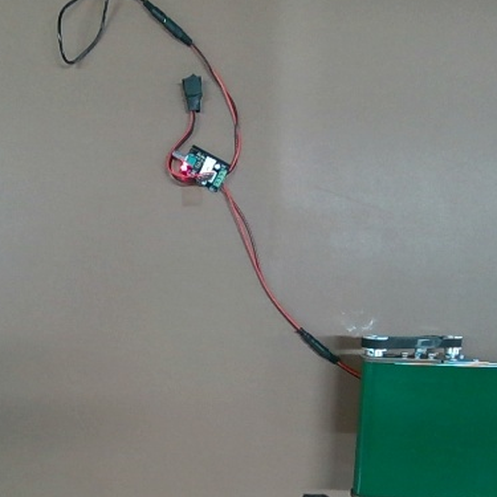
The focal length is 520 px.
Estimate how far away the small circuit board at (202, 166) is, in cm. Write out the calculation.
Actual span ≈ 4.7 cm
Edge pixels: (186, 157), (223, 178)
Span in pixels = √((223 - 186)² + (178 - 157)²) = 43 px
Distance = focal length · actual span / span in pixels = 520 · 4.7 / 43 = 56.8 cm
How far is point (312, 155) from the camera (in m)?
0.58
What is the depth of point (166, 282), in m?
0.60
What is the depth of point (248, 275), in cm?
59.8
